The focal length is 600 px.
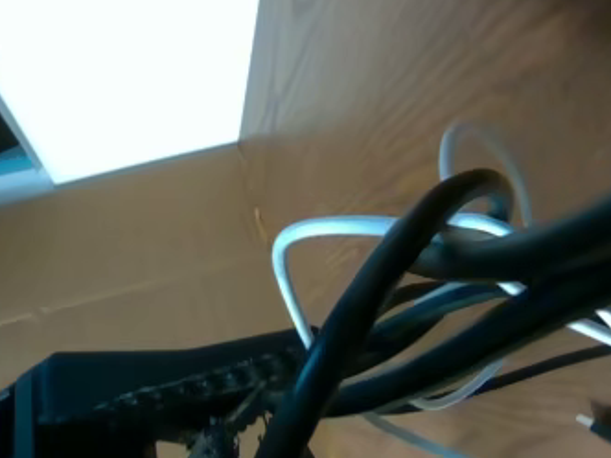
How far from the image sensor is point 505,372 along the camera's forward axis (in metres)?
0.41

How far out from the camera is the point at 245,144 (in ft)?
3.46

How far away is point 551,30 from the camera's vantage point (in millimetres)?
294

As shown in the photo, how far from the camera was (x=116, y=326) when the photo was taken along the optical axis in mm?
994

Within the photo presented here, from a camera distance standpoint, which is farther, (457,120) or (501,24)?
(457,120)

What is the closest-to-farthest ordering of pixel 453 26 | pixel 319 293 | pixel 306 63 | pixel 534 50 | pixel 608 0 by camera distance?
pixel 608 0
pixel 534 50
pixel 453 26
pixel 306 63
pixel 319 293

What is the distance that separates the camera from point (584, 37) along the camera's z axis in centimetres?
27.6

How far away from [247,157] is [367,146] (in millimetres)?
555

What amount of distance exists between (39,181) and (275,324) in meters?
0.50

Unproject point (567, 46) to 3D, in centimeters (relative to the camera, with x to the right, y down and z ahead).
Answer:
(11.6, -8.1, 28.6)

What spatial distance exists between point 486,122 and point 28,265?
878 millimetres

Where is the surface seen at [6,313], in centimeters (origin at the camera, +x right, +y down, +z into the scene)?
(-51.5, 14.6, 96.8)

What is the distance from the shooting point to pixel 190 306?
3.369 ft

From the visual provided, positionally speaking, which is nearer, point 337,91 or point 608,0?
point 608,0

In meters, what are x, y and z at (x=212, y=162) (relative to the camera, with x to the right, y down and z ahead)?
(-0.176, -0.123, 1.110)

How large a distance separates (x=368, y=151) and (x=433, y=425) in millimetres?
251

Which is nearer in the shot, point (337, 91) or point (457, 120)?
point (457, 120)

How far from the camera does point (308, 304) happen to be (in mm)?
896

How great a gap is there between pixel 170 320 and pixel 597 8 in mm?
865

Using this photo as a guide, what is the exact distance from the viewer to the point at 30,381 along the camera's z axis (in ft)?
0.52

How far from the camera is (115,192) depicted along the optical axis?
1.06 m

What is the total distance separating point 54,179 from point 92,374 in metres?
0.98

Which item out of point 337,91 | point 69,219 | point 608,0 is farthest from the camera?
point 69,219
